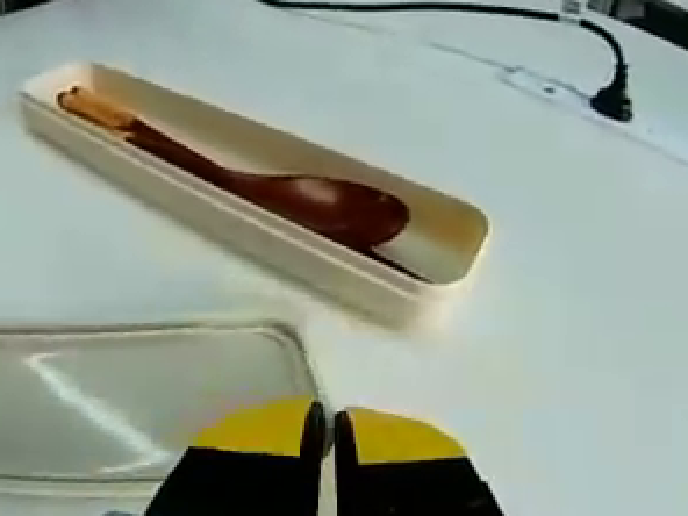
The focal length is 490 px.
<question>depth of the point at <621, 112></question>
<answer>31.8 centimeters</answer>
<question>Depth of the point at <514, 370> from the viewer?</question>
<answer>15.4 centimeters</answer>
<question>Is the point at <94, 268> more remote from the camera than the point at <191, 31>? (yes/no)</question>
<answer>no</answer>
